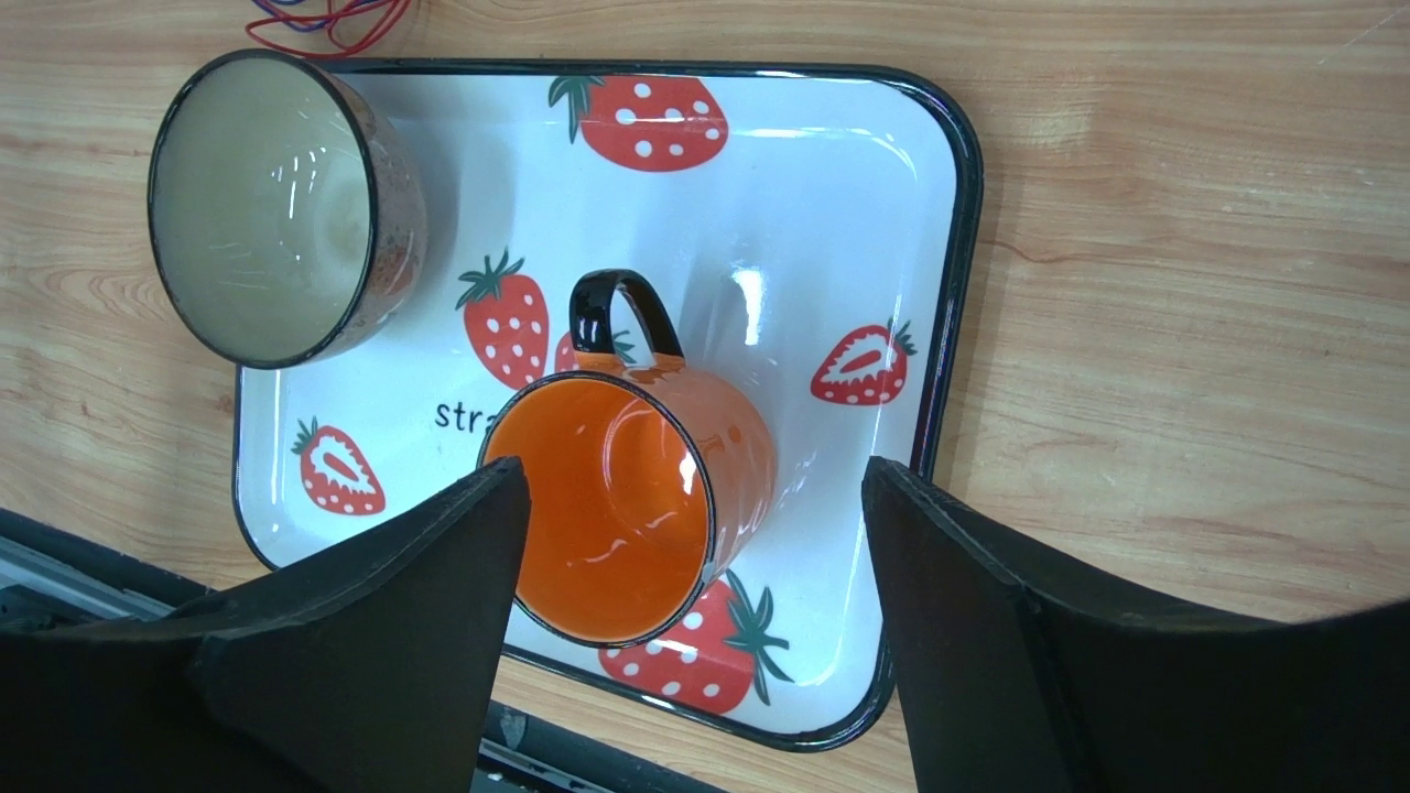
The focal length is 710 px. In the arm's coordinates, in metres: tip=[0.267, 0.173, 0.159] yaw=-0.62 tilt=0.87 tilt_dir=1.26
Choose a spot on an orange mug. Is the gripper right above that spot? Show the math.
Orange mug: at (638, 546)
Where the gripper would land: (820, 415)
Error right in the picture ≈ -0.070 m
Error up in the picture ≈ -0.054 m
Picture right, in the arm's axes = (cos(yaw), sin(yaw)) = (cos(-0.62), sin(-0.62)) = (0.814, -0.581)
Picture up, in the arm's axes = (-sin(yaw), cos(yaw)) = (0.581, 0.814)
Move = error right × picture right + error up × picture up = -0.070 × (0.814, -0.581) + (-0.054) × (0.581, 0.814) = (-0.088, -0.003) m
New position = tip + move = (0.267, 0.173) + (-0.088, -0.003) = (0.179, 0.170) m
Length of the move = √((-0.088)² + (-0.003)²) = 0.088 m
Lined up (within 0.02 m)? 0.088 ≥ 0.02, so no
